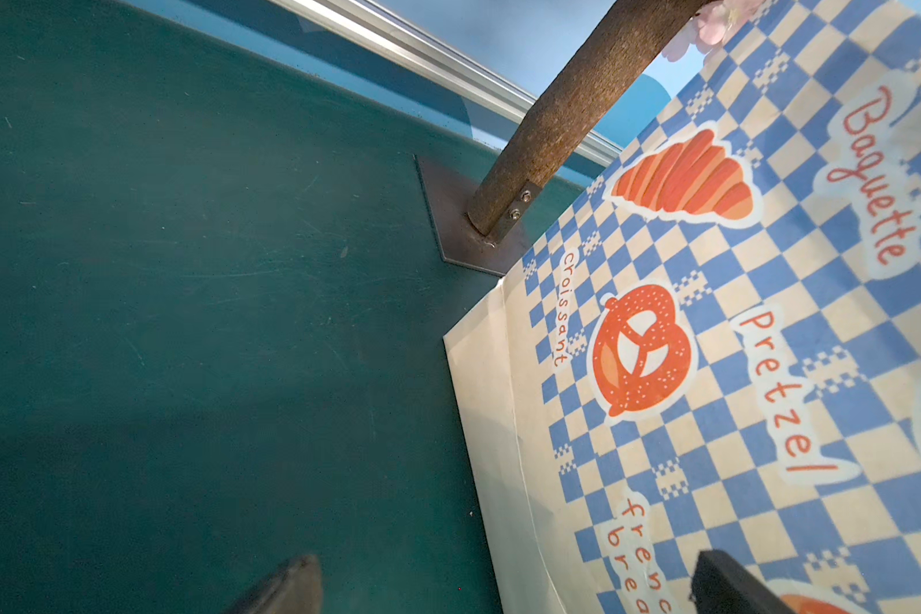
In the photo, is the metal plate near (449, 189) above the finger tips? yes
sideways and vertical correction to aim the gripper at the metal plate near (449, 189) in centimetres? left: 6.3, then up: 2.7
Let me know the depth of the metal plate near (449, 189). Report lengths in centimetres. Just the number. 41.4
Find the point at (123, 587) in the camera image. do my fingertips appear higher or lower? higher
